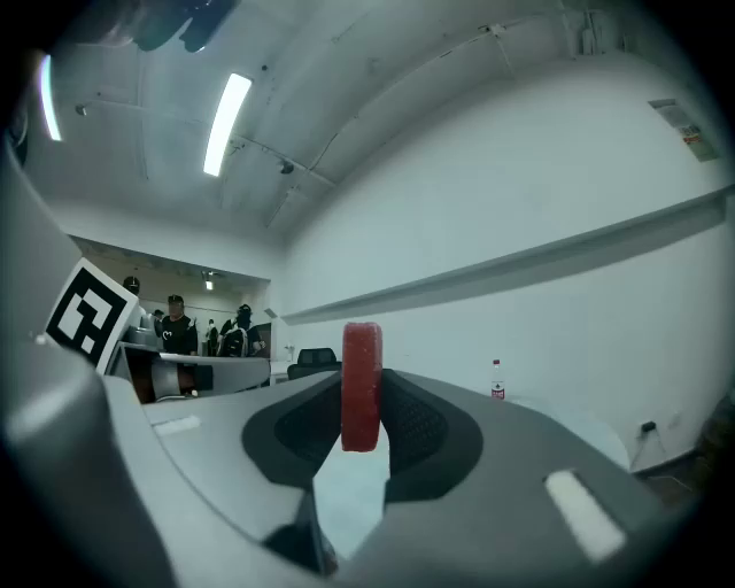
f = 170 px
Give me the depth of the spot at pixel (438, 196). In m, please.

1.095 m

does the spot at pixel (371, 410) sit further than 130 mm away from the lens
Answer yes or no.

No

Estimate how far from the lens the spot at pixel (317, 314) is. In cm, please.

225.8 cm

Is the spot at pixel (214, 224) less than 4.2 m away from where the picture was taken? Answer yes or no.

Yes

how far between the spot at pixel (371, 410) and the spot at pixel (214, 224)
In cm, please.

371.9 cm

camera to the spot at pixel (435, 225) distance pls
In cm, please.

108.5 cm

